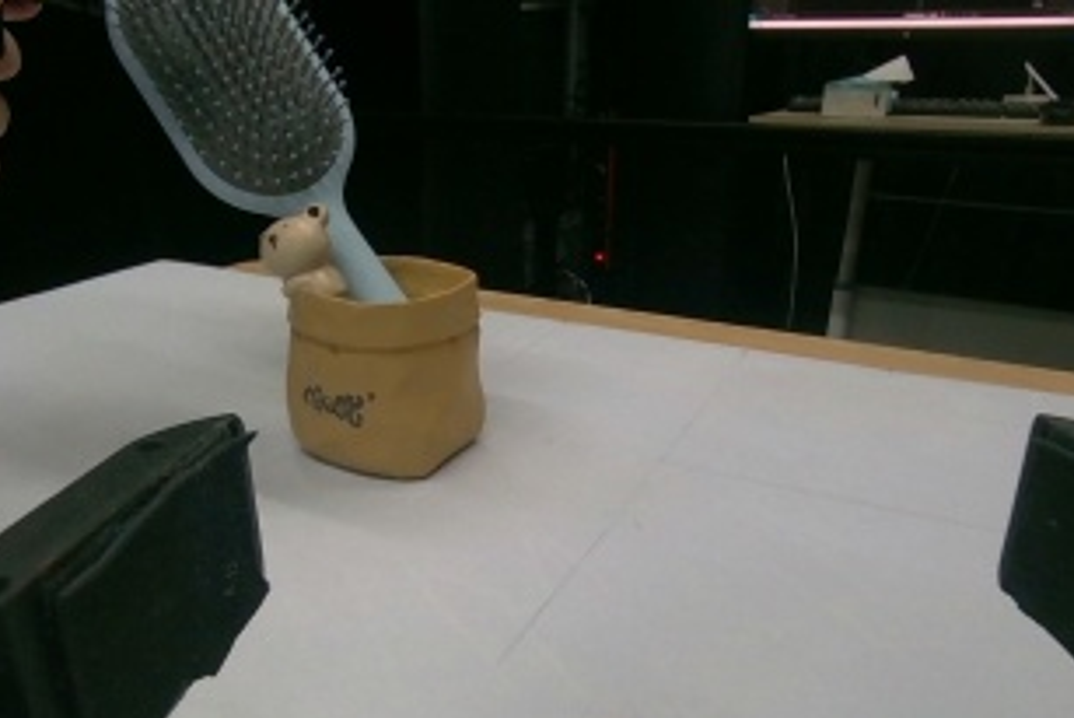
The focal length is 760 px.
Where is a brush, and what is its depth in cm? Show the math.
Pixel: (225, 61)
Edge pixels: (205, 182), (341, 95)
Apparent span = √((341 - 205)² + (182 - 95)²) = 161 px
Real span ≈ 6.5 cm
Distance = focal length × real span / apparent span = 760 × 6.5 / 161 = 30.7 cm
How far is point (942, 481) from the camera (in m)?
0.31
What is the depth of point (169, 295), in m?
0.56
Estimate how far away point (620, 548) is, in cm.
27.3
